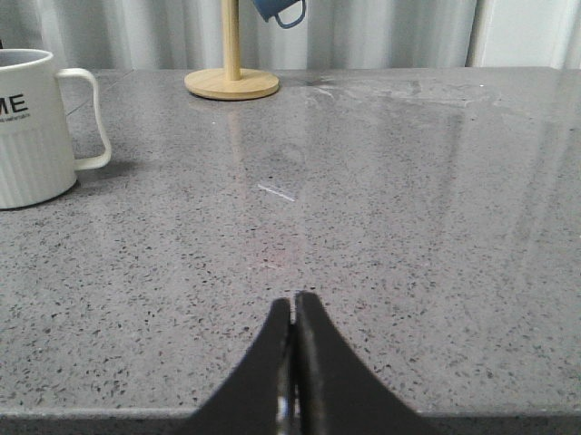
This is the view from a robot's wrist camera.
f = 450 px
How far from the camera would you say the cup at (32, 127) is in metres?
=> 0.299
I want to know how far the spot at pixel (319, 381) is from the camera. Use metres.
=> 0.076
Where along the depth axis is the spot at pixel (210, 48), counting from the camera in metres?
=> 0.730
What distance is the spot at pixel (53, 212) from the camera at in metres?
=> 0.311
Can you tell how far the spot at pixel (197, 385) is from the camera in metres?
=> 0.185
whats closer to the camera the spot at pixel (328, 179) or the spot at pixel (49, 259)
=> spot at pixel (49, 259)
